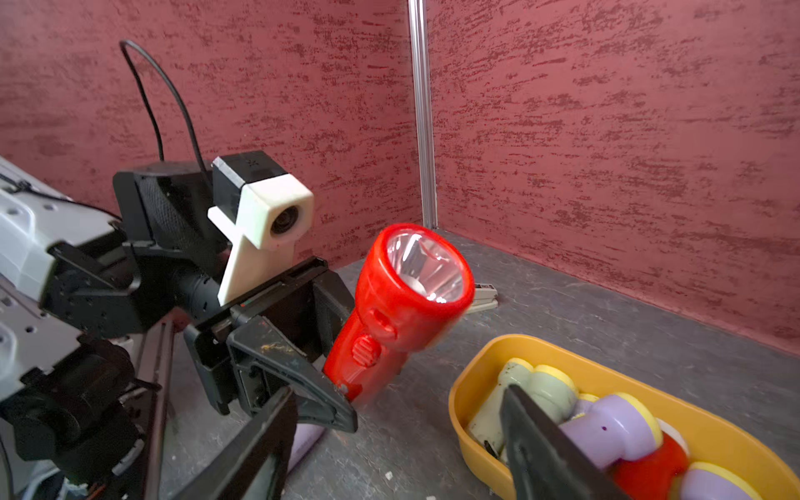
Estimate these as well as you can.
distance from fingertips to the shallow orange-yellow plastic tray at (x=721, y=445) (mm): 343
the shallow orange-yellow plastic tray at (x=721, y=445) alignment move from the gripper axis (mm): right 286 and down 170
